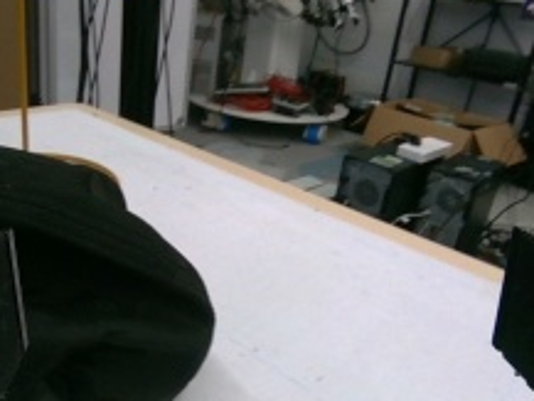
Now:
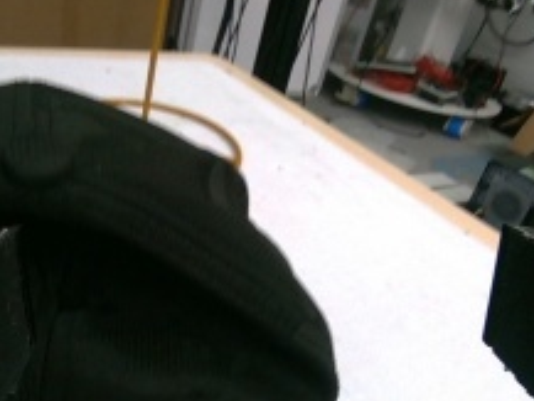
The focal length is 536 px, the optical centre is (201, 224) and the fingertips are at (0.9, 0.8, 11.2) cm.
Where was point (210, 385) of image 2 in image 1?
[119, 326]
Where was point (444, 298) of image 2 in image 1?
[304, 261]
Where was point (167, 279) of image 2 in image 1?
[73, 256]
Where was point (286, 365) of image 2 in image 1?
[173, 304]
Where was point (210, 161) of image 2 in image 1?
[88, 172]
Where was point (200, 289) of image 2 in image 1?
[98, 258]
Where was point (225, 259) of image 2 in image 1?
[112, 234]
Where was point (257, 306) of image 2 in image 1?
[142, 263]
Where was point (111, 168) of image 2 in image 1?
[17, 184]
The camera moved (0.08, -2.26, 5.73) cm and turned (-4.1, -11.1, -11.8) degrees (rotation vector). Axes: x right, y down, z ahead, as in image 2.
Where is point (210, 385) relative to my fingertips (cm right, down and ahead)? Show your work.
In image 1: (119, 326)
Lens distortion: small
Corrected for the turn = (119, 326) rotated by (4.1, 11.1, 11.8) degrees = (208, 278)
Disparity in y = 278 - 385 = -107 px
Pixels from centre = 278 - 224 = 54 px
Depth = (focal length * move down - pixels from centre * move ahead) / disparity = (536 * (-2.26) - 54 * 5.73) / (-107) = (-1211.36 - 309.42) / (-107) = -1520.78 / (-107) = 14.2 cm
Right of the camera = (x - centre x) * depth / focal length = (210 - 201) * 14.2 / 536 = 0.2 cm
Down from the camera = (y - centre y) * depth / focal length = (385 - 224) * 14.2 / 536 = 4.3 cm
From the fingertips = (right, down, depth) - fingertips = (0.2, 4.3, 14.2) - (0.9, 0.8, 11.2) = (-0.7, 3.5, 3.0) cm
Between the fingers? no
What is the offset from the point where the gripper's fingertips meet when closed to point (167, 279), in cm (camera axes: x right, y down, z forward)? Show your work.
In image 1: (73, 256)
Lens distortion: small
Corrected for the turn = (73, 256) rotated by (4.1, 11.1, 11.8) degrees = (179, 202)
Disparity in y = 202 - 279 = -77 px
Pixels from centre = 202 - 224 = -22 px
Depth = (focal length * move down - pixels from centre * move ahead) / disparity = (536 * (-2.26) - (-22) * 5.73) / (-77) = (-1211.36 - (-126.06)) / (-77) = -1085.3 / (-77) = 14.1 cm
Right of the camera = (x - centre x) * depth / focal length = (167 - 201) * 14.1 / 536 = -0.9 cm
Down from the camera = (y - centre y) * depth / focal length = (279 - 224) * 14.1 / 536 = 1.4 cm
From the fingertips = (right, down, depth) - fingertips = (-0.9, 1.4, 14.1) - (0.9, 0.8, 11.2) = (-1.8, 0.6, 2.9) cm
Between the fingers? no
